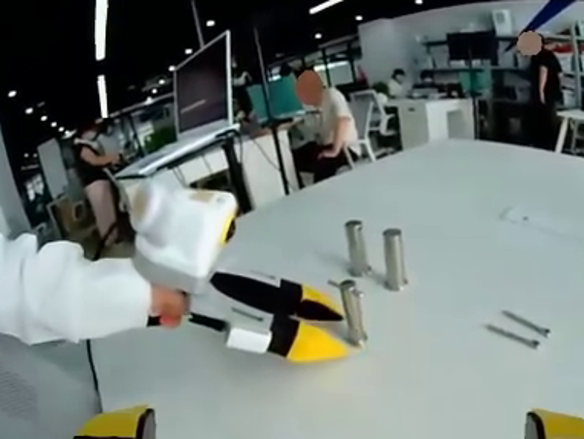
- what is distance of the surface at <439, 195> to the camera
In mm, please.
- That's 560 millimeters.
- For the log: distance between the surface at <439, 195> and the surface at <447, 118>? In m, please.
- I get 3.389 meters.
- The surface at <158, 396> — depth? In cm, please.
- Somewhere near 25.6 centimeters.
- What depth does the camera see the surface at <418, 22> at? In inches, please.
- Roughly 182.2 inches from the viewpoint.
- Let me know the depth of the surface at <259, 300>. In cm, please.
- Roughly 27.5 centimeters from the viewpoint.
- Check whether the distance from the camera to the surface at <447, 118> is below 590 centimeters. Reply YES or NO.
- YES
